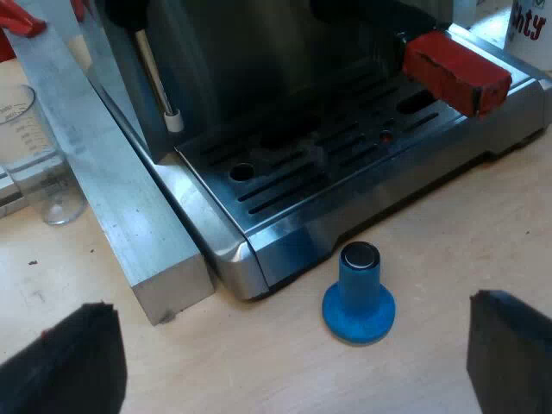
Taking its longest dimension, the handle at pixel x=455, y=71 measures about 5.0 cm.
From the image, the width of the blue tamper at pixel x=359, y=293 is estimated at 4.6 cm.
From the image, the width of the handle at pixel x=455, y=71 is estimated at 2.5 cm.
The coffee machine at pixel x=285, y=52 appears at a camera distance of 42.4 cm.
